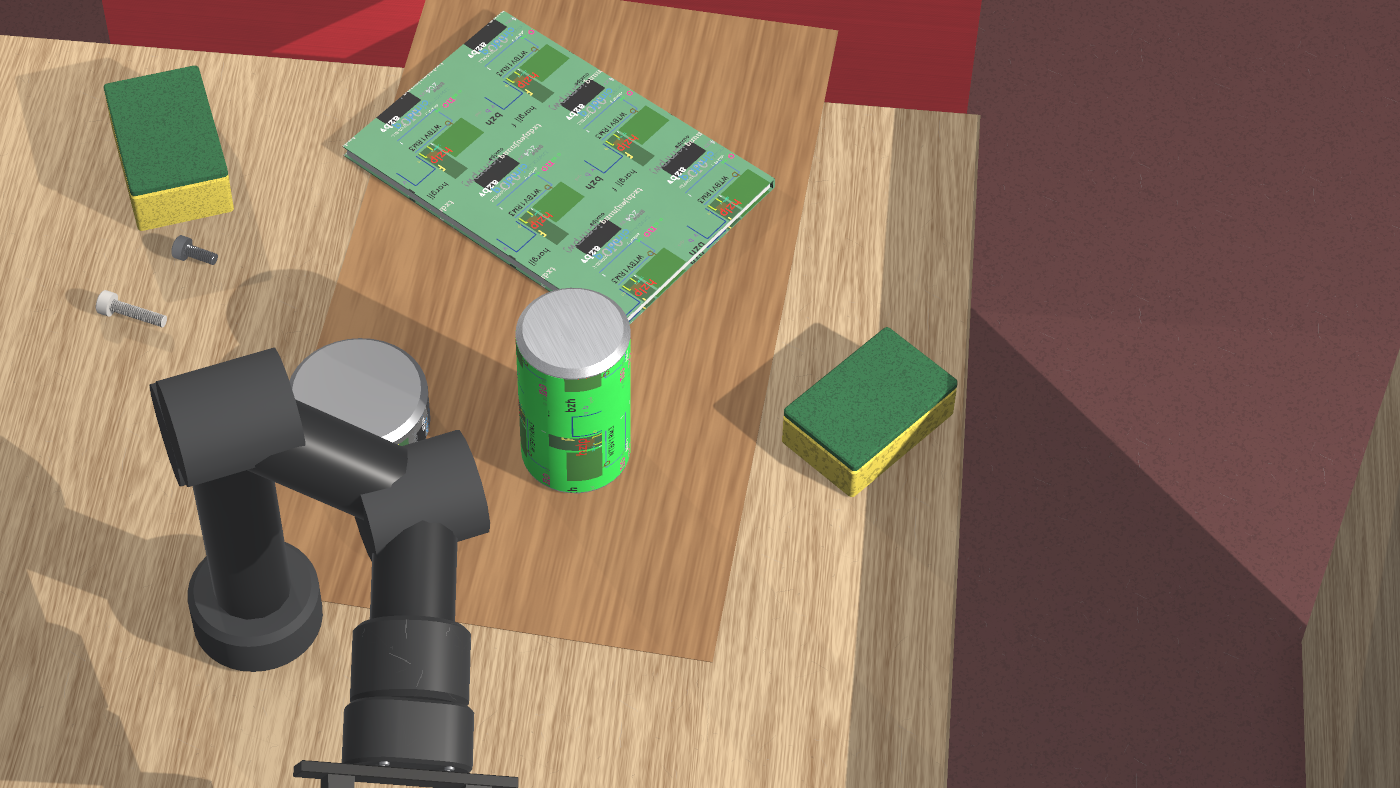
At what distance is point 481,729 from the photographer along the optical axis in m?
1.717

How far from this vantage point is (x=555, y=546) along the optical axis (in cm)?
179.1

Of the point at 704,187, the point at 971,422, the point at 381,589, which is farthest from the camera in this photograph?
the point at 971,422

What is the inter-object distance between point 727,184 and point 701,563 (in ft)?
0.939

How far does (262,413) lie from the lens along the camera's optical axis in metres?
1.519

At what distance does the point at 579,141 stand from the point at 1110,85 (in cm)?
101.4

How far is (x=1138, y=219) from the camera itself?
2.762 meters

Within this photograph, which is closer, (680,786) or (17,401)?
(680,786)

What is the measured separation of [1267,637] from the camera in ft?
8.188

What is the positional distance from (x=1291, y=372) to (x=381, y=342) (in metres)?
1.090

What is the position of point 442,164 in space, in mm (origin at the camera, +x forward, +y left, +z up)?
(1955, 166, 148)

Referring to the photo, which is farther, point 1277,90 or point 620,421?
point 1277,90

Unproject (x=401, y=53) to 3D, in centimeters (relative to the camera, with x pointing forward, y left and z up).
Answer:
(249.4, 24.6, 28.0)

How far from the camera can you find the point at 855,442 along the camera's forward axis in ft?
5.904

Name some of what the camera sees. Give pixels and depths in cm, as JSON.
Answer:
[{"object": "bolt", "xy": [112, 305], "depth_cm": 188.1}, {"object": "book", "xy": [559, 167], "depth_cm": 195.5}]

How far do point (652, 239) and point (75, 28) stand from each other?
3.739ft

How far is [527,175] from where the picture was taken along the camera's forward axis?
195.0 cm

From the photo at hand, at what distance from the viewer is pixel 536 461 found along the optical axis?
5.899 ft
